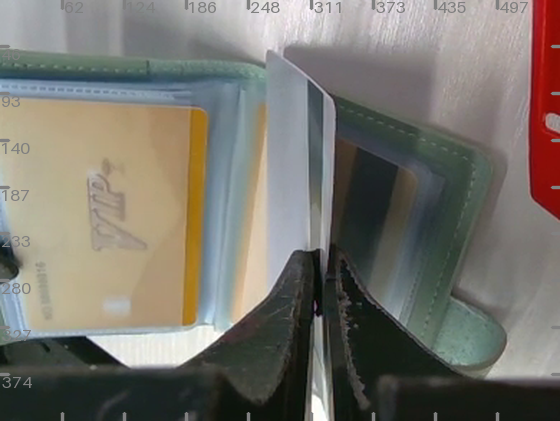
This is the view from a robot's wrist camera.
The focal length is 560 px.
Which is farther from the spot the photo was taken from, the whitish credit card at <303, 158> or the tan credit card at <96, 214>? The tan credit card.
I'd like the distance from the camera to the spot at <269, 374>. 7.4 cm.
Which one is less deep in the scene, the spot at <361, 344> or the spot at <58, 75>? The spot at <361, 344>.
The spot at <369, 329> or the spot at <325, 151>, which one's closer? The spot at <369, 329>.
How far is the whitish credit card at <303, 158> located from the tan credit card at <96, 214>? 7.2 cm.
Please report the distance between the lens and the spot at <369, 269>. 16.1 cm.
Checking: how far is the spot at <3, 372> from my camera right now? 3.6 cm.
